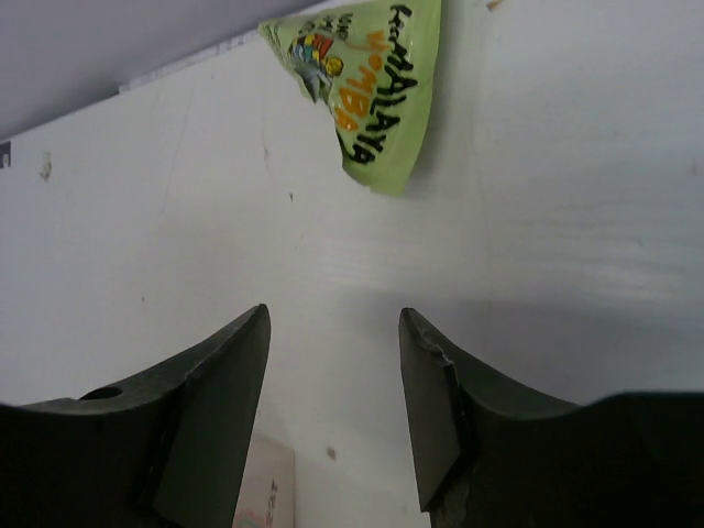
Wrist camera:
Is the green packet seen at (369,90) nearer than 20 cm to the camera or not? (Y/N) Y
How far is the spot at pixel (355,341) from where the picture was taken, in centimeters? roughly 19.8 cm
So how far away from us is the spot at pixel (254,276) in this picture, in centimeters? roughly 24.3 cm
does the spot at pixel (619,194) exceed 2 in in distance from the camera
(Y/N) Y
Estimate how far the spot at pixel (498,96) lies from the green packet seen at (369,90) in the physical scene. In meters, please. roughly 0.049 m
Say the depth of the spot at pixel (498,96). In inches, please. roughly 6.1 in
